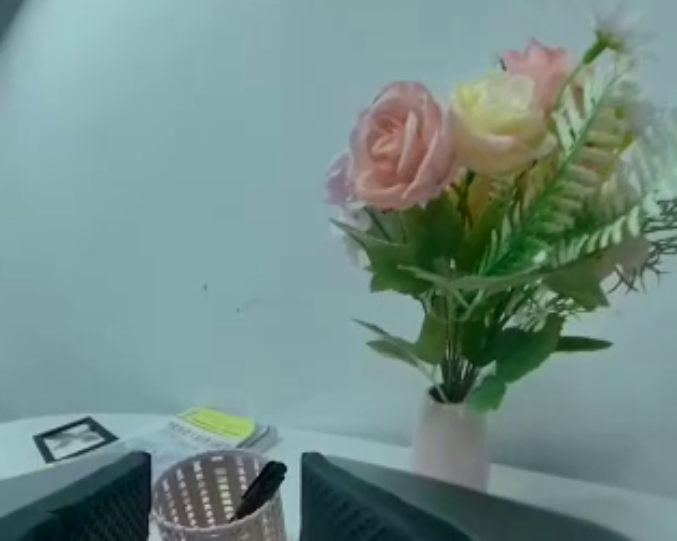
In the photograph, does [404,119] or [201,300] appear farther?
[201,300]

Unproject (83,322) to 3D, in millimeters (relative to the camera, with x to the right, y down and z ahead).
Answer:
(-583, 119, 594)

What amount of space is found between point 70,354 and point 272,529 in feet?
2.62

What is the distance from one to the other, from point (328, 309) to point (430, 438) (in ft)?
0.73

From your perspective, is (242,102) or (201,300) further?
(201,300)

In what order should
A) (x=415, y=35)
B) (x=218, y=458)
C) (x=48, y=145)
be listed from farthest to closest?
(x=48, y=145) → (x=415, y=35) → (x=218, y=458)

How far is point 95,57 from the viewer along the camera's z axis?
1.708 feet

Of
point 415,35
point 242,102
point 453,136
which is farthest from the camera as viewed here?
point 242,102

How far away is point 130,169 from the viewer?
1.657 feet

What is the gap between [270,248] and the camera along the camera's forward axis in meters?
0.43

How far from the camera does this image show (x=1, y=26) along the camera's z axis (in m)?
0.73

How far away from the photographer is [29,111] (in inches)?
24.95

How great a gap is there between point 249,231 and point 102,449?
385 millimetres

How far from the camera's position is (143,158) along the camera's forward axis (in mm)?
492

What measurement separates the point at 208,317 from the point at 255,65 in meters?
0.38

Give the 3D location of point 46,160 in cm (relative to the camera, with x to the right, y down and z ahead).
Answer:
(-73.2, -31.8, 60.7)

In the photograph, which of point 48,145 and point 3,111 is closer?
point 48,145

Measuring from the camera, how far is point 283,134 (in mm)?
414

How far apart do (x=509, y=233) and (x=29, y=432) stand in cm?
76.0

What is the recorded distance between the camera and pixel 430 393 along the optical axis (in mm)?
225

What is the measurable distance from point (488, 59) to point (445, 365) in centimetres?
32.9

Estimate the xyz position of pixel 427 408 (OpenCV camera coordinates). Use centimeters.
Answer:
(6.4, 9.1, 22.0)

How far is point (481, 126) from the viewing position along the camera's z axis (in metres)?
0.10
